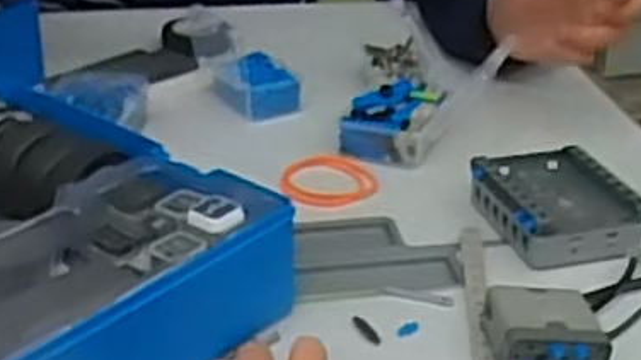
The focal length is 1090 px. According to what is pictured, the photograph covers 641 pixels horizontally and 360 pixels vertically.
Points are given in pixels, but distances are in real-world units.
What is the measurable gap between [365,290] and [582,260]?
0.431 ft

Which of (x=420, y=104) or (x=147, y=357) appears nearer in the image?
(x=147, y=357)

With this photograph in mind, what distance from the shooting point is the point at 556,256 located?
0.637 meters

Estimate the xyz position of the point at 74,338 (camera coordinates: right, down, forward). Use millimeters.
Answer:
(-109, 70, 484)

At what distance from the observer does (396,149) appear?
0.761m

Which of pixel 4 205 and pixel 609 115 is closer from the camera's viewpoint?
pixel 4 205

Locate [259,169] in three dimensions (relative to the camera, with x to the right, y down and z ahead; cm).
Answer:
(-4.4, -0.7, 80.4)

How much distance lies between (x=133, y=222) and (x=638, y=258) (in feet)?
0.962

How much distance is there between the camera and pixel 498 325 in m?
0.554

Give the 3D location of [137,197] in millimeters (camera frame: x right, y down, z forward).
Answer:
(-97, 9, 581)

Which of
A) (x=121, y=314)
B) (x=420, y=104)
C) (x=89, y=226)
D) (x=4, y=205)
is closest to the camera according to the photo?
(x=121, y=314)

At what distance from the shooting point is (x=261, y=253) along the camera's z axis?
566 mm

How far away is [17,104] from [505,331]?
0.339 m

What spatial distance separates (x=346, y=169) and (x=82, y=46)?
0.523 m

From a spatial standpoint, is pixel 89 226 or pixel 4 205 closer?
pixel 89 226

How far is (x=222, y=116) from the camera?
84.3cm

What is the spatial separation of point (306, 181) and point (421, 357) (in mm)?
206

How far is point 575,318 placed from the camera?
1.844ft

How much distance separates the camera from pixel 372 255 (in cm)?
66.6

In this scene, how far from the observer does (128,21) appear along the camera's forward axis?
3.918ft

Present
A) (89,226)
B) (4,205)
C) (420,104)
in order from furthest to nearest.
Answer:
(420,104) → (4,205) → (89,226)

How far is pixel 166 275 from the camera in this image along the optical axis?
524 mm

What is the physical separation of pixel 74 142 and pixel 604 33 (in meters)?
0.400
